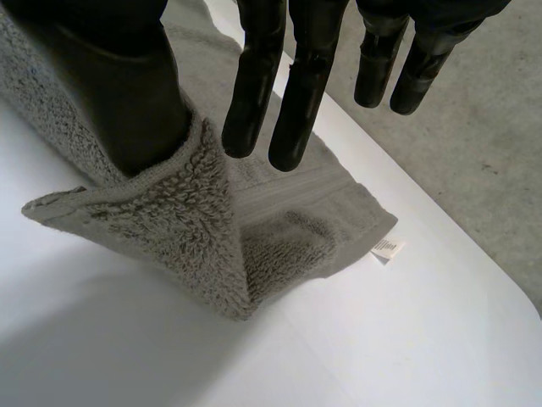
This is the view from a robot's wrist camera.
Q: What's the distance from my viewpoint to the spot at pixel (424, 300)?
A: About 345 mm.
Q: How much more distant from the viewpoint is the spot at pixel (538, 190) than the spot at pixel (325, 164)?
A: About 157 mm.
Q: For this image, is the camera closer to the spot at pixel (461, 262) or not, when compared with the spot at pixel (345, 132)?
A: Yes.
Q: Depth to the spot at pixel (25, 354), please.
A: About 132 mm.
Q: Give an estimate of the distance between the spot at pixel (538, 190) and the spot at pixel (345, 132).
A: About 344 mm.
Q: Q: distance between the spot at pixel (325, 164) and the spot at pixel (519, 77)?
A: About 404 mm.
